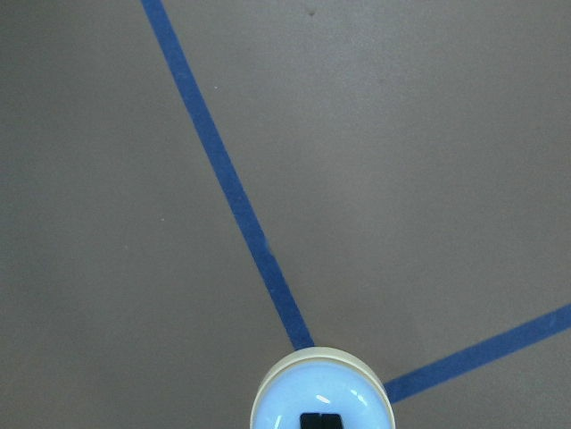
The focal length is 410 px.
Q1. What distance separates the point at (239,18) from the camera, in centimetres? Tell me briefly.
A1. Its depth is about 21.6 cm.

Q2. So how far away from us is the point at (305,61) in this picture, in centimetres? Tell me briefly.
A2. Close to 21.0 cm.

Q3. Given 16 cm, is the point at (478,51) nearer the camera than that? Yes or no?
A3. no

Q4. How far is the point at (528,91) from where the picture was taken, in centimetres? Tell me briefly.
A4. 19.9 cm, roughly.

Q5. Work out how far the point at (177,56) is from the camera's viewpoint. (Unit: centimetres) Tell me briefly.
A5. Estimated at 21.7 cm.

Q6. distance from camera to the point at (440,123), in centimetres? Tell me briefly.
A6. Around 20.1 cm.

